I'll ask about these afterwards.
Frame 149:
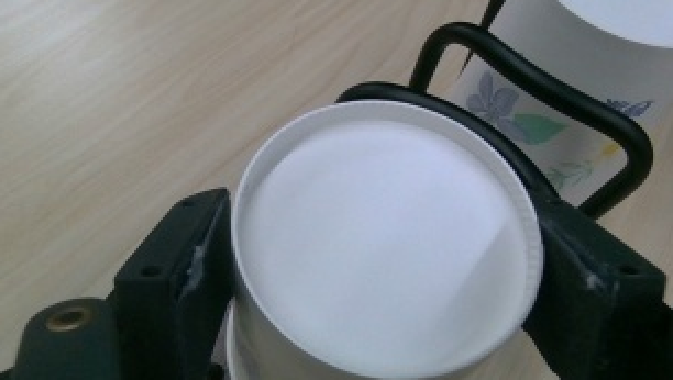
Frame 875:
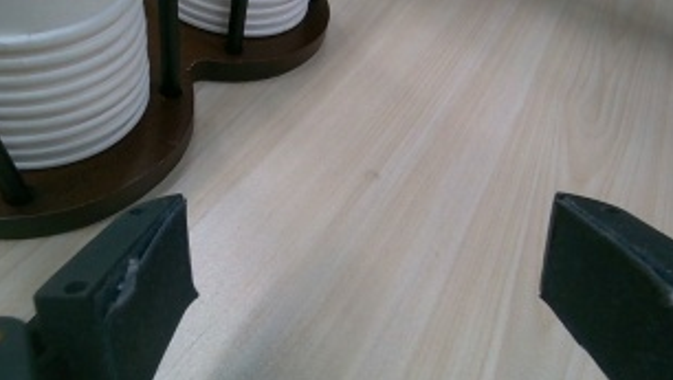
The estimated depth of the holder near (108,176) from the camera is 15.0 cm.
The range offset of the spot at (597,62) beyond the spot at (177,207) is 21.2 cm.
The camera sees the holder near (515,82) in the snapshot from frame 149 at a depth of 12.4 cm.
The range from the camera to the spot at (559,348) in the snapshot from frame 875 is 16.5 cm.
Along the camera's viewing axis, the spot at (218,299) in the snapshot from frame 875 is 14.6 cm out.
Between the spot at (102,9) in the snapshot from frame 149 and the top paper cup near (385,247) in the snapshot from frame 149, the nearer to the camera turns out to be the top paper cup near (385,247) in the snapshot from frame 149.
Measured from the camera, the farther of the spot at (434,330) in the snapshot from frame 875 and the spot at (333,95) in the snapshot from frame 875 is the spot at (333,95) in the snapshot from frame 875.
